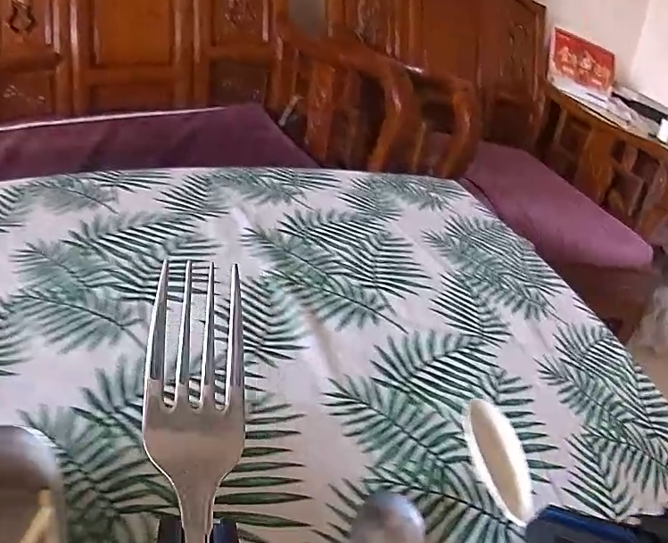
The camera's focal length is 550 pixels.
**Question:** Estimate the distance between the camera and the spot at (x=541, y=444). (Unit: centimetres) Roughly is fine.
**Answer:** 37

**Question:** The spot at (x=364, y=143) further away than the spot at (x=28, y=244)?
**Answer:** Yes.

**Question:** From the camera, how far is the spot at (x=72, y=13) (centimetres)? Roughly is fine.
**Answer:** 100

